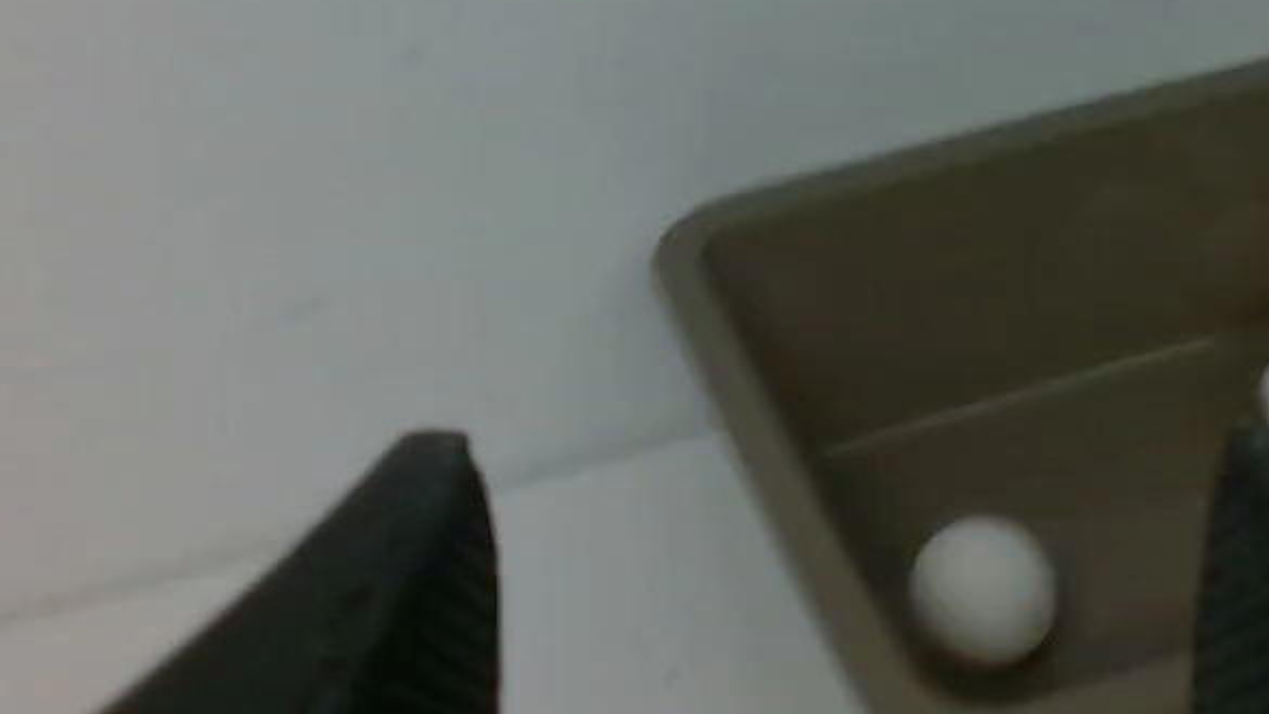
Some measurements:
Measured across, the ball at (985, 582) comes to 4.0 cm.
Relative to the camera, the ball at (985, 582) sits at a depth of 53.7 cm.
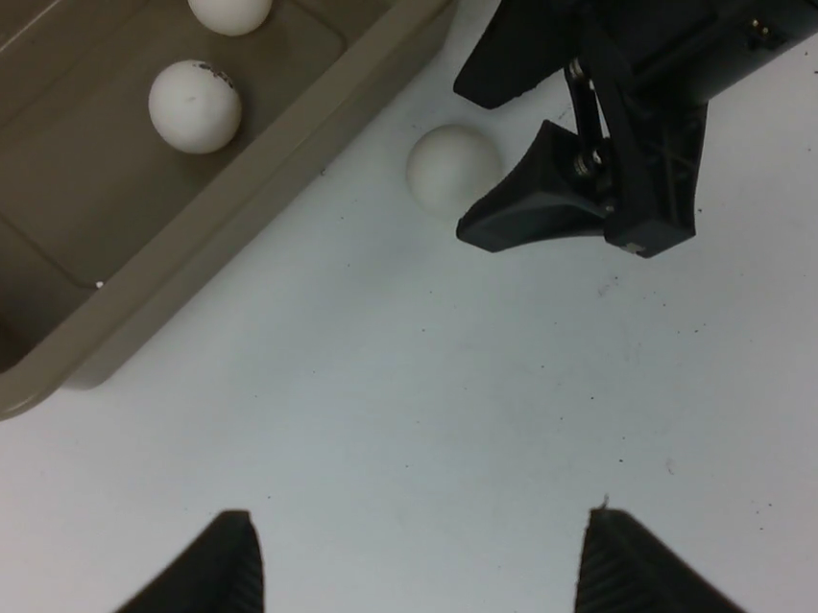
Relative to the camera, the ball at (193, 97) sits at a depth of 37.9 cm.
